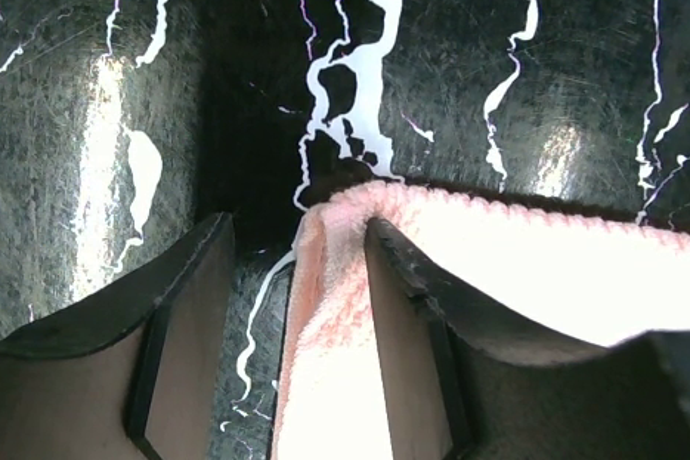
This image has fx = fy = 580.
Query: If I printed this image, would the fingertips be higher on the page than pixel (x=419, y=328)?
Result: Yes
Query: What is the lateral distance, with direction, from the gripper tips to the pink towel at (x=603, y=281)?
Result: Right: 0.085 metres
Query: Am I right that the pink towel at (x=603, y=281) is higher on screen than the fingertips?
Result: No
